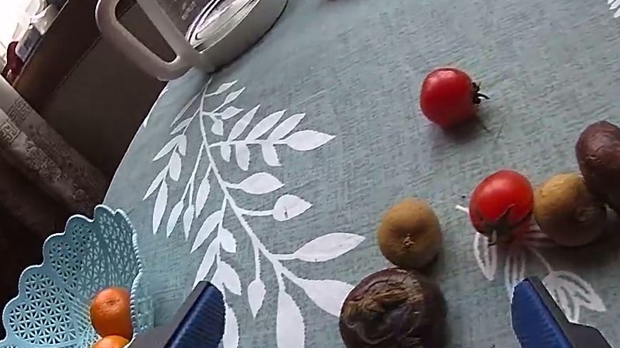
(1) First claim: the red cherry tomato at x=502, y=201 is not nearer the camera than the large round orange at x=112, y=302. Second claim: the large round orange at x=112, y=302 is not nearer the camera than the red cherry tomato at x=502, y=201. Which is mistaken, the second claim or the first claim?
Solution: The first claim
(2) If you cut the photo vertically between the red cherry tomato at x=502, y=201 and the large round orange at x=112, y=302, would the large round orange at x=112, y=302 be on the left-hand piece?
Solution: Yes
(3) If a crop box centered on the red cherry tomato at x=502, y=201 were slid until it was centered on the small tan fruit at x=408, y=236, would it slide left or right?
Solution: Left
(4) If a robot asked for the item further left, in the camera's view, chose wrongly, which did it take, the dark brown wrinkled fruit at x=393, y=318 or the large round orange at x=112, y=302?
Solution: The dark brown wrinkled fruit
(5) After a vertical flip of this frame, where would the small tan fruit at x=408, y=236 appear: left or right?
Solution: Right
